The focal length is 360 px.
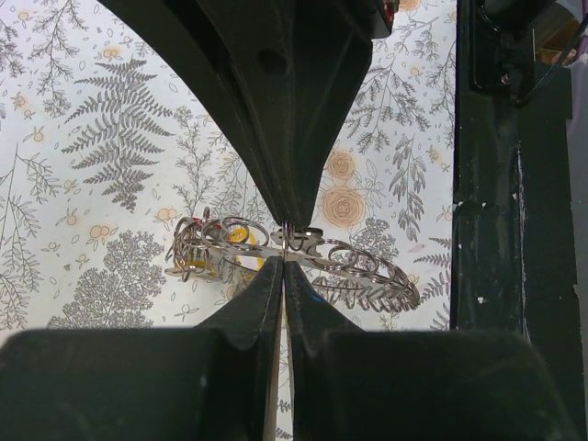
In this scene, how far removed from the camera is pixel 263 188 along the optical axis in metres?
0.143

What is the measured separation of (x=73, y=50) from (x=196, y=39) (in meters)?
0.337

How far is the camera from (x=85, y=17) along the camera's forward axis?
0.362 m

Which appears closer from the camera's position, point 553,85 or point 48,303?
point 48,303

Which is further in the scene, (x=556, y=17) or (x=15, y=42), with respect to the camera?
(x=556, y=17)

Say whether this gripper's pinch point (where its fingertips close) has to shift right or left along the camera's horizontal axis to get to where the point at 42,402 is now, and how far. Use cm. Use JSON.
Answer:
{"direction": "left", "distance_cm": 1.9}

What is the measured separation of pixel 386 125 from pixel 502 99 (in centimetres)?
13.7

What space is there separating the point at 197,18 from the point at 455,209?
31.9cm

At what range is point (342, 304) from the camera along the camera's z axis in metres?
0.318

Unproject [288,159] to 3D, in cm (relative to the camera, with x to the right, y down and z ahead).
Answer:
(0.0, -2.3, 12.6)

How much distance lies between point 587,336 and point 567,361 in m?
0.032

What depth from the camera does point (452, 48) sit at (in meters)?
0.392

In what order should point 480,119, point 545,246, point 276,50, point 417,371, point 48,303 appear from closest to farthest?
point 417,371
point 276,50
point 48,303
point 545,246
point 480,119

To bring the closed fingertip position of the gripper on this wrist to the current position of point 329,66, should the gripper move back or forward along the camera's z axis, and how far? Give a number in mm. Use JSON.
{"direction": "back", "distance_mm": 24}

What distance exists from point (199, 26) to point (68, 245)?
0.280 meters

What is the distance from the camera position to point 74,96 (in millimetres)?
342

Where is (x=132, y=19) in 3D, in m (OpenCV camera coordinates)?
(-0.042, -0.056, 0.097)

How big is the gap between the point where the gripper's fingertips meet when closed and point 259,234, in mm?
177

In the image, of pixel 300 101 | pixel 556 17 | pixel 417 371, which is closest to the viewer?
pixel 417 371

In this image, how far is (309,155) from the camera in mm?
139

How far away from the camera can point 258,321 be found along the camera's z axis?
3.25 inches

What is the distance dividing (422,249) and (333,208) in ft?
0.301

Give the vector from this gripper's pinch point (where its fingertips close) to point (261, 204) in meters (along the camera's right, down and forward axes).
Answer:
(-0.022, -0.036, 0.184)

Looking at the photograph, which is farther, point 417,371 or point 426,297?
point 426,297

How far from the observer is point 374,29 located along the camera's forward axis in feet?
0.433

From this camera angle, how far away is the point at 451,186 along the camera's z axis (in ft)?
1.160

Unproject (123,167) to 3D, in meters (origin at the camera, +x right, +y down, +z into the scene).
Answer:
(-0.150, -0.052, 0.330)
